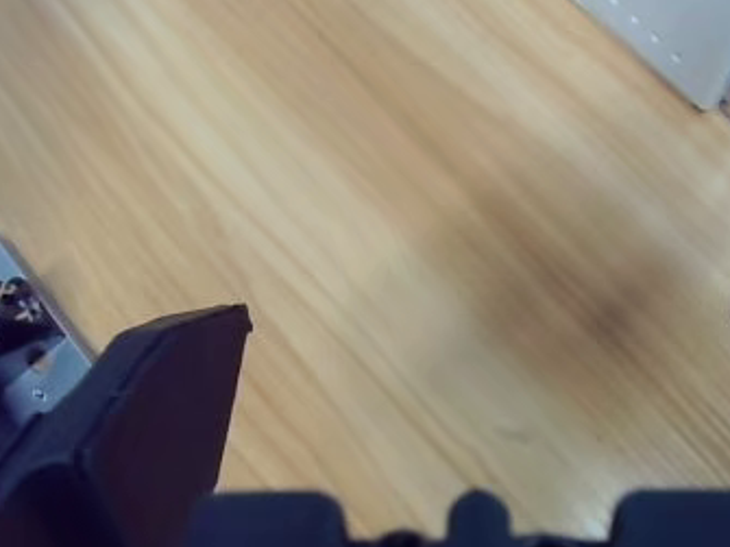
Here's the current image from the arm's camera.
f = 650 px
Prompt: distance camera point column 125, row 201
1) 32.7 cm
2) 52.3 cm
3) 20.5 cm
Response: 1

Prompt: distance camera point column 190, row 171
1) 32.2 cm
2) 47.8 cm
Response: 1

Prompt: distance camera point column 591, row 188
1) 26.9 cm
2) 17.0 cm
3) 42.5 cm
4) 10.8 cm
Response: 1

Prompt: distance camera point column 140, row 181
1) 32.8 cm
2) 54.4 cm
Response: 1

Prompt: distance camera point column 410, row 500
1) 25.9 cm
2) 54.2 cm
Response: 1

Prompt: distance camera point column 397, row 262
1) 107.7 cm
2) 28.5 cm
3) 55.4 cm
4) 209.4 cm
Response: 2

